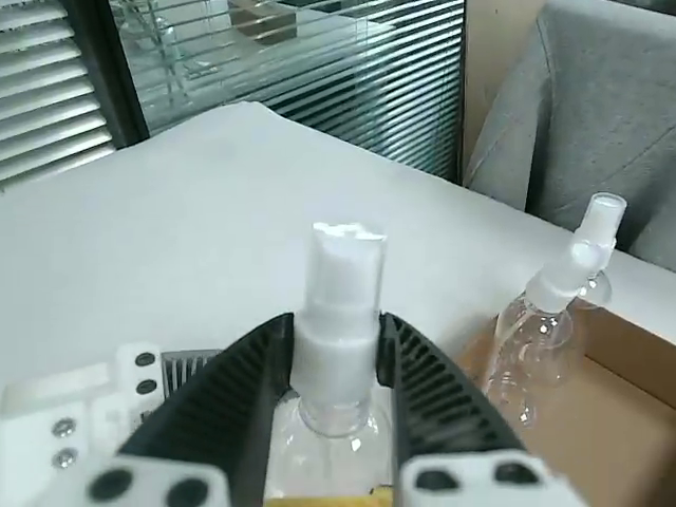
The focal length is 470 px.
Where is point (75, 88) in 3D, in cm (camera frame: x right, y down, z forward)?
(-35.0, -21.3, 61.5)

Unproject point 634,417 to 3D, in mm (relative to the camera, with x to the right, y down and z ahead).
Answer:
(201, 115, 335)

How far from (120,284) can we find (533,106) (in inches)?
17.06

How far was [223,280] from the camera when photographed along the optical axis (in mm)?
443

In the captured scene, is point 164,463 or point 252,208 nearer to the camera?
point 164,463

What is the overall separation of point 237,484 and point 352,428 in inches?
2.89

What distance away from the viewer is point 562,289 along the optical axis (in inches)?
9.89

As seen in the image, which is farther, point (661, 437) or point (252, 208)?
point (252, 208)

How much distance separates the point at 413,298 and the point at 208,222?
0.787ft

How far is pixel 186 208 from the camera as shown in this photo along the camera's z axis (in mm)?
539

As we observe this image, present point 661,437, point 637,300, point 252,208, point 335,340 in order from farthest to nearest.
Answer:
point 252,208
point 637,300
point 661,437
point 335,340

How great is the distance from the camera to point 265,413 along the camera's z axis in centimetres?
10.0

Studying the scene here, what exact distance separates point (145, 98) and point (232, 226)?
0.337 metres

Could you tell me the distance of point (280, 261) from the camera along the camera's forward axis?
46.4cm

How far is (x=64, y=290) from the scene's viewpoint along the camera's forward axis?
0.438 meters

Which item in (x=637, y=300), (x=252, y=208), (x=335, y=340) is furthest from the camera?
(x=252, y=208)

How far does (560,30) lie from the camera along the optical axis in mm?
422

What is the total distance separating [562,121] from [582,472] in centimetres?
31.4

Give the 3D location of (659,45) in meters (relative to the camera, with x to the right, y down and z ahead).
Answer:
(0.241, -0.160, 0.366)

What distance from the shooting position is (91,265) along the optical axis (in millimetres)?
464

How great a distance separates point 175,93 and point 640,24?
62.3cm

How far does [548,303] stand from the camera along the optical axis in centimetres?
26.0

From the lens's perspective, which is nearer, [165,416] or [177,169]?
[165,416]
